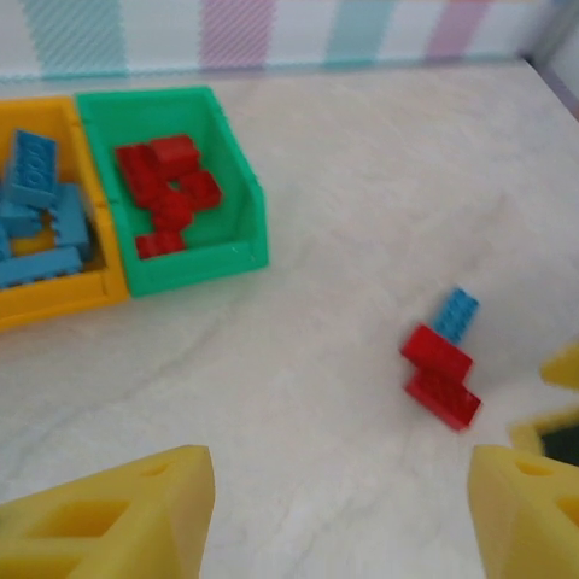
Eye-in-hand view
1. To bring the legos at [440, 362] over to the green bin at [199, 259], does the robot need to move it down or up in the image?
up
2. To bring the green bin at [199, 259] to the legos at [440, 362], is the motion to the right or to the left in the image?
right
